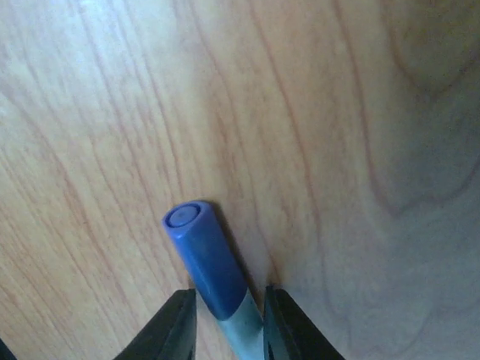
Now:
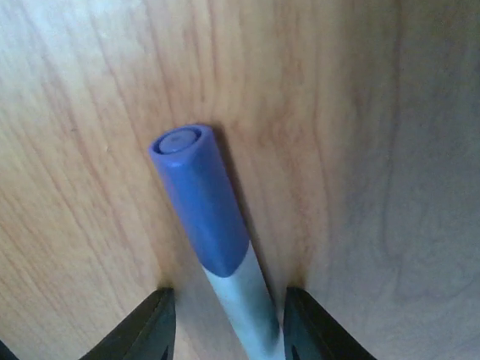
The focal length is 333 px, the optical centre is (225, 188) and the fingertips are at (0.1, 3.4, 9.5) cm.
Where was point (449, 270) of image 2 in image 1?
[391, 331]
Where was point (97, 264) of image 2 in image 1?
[103, 314]
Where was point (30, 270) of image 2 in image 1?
[52, 317]
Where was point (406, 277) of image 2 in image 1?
[356, 335]
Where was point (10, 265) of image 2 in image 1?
[37, 312]
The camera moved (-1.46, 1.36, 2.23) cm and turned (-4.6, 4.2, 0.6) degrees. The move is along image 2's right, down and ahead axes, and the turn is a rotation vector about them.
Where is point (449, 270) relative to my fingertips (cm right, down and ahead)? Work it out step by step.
In image 1: (391, 331)
Lens distortion: small
Corrected for the turn = (391, 331) rotated by (4.6, -4.2, -0.6) degrees = (358, 295)
Parallax in x = 358 − 449 = -91 px
Pixels from centre = 358 − 225 = 133 px
Depth = (focal length × move right − pixels from centre × move ahead) ÷ parallax = (333 × (-1.46) − 133 × 2.23) ÷ (-91) = (-486.18 − 296.59) ÷ (-91) = -782.77 ÷ (-91) = 8.6 cm
Right of the camera = (x − centre x) × depth ÷ focal length = (449 − 225) × 8.6 ÷ 333 = 5.8 cm
Down from the camera = (y − centre y) × depth ÷ focal length = (270 − 188) × 8.6 ÷ 333 = 2.1 cm
From the fingertips = (right, down, depth) − fingertips = (5.8, 2.1, 8.6) − (0.1, 3.4, 9.5) = (5.7, -1.3, -0.9) cm
Between the fingers? no
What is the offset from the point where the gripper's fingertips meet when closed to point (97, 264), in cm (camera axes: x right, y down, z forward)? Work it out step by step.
In image 1: (103, 314)
Lens distortion: small
Corrected for the turn = (103, 314) rotated by (4.6, -4.2, -0.6) degrees = (79, 289)
Parallax in y = 289 − 264 = 25 px
Pixels from centre = 289 − 188 = 101 px
Depth = (focal length × move down − pixels from centre × move ahead) ÷ parallax = (333 × 1.36 − 101 × 2.23) ÷ 25 = (452.88 − 225.23) ÷ 25 = 227.65 ÷ 25 = 9.1 cm
Right of the camera = (x − centre x) × depth ÷ focal length = (97 − 225) × 9.1 ÷ 333 = -3.5 cm
Down from the camera = (y − centre y) × depth ÷ focal length = (264 − 188) × 9.1 ÷ 333 = 2.1 cm
From the fingertips = (right, down, depth) − fingertips = (-3.5, 2.1, 9.1) − (0.1, 3.4, 9.5) = (-3.6, -1.3, -0.4) cm
Between the fingers? maybe
